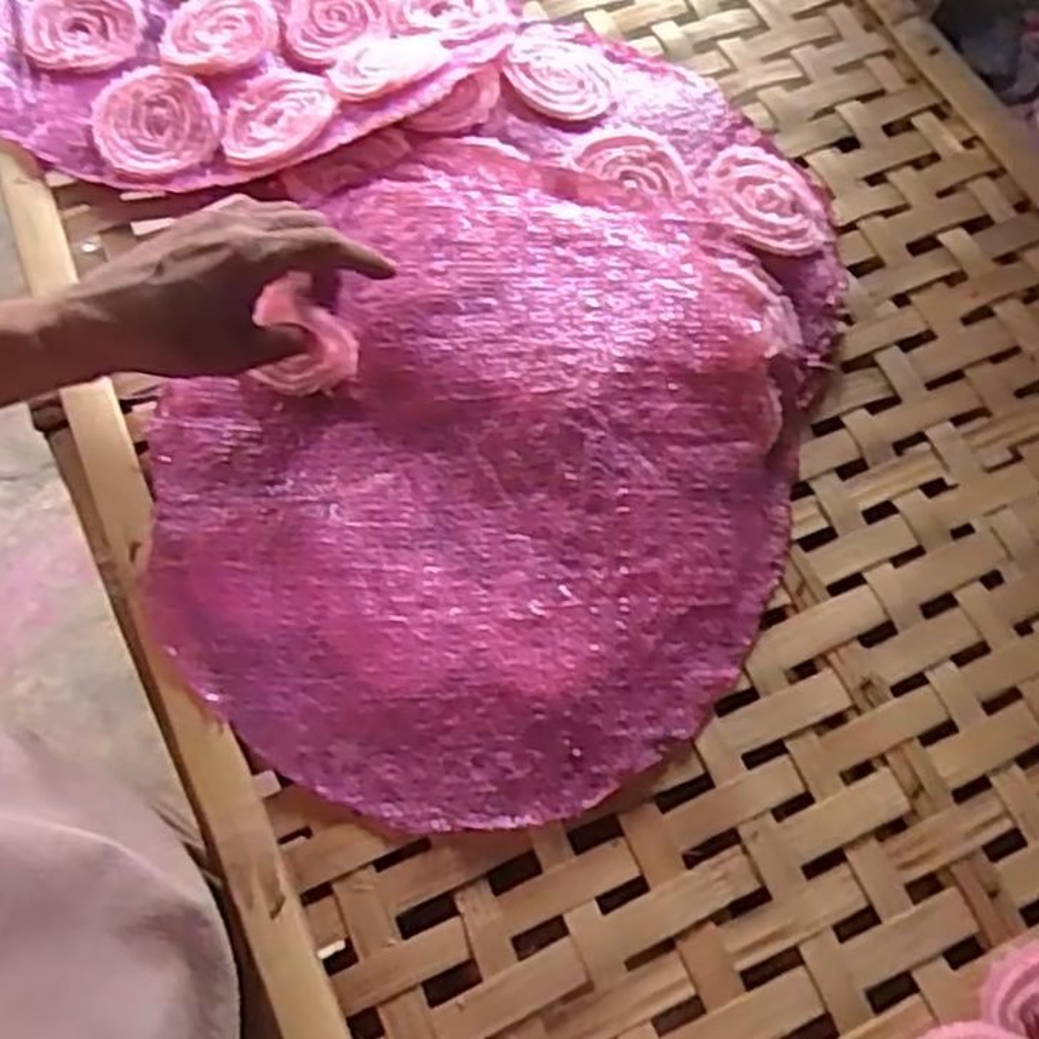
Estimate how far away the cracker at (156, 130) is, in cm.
63.2
